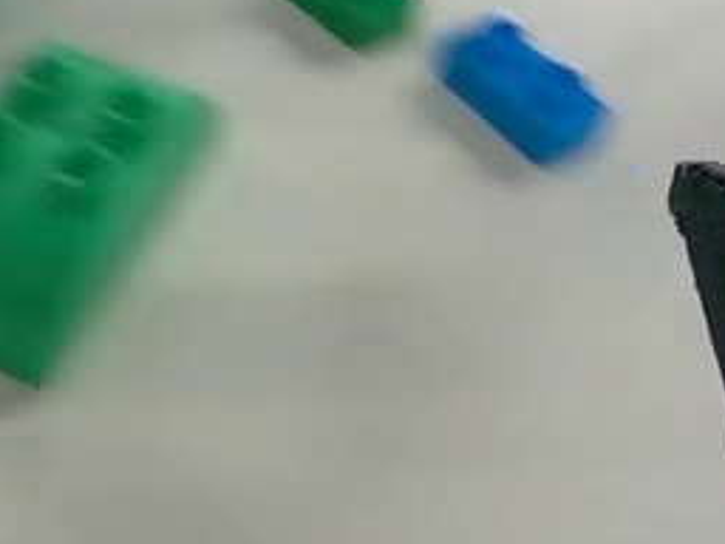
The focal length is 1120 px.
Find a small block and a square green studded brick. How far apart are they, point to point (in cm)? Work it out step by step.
Small block: pixel (533, 97), depth ≈ 20.7 cm
Square green studded brick: pixel (60, 174), depth ≈ 16.3 cm
Gap across the image ≈ 8.2 cm
Depth gap = 20.7 - 16.3 = 4.4 cm
Total distance = √(gap across the image² + depth gap²) = √(8.2² + 4.4²) = 9.3 cm
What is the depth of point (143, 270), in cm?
17.9
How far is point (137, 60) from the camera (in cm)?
22.0
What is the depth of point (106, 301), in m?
0.172
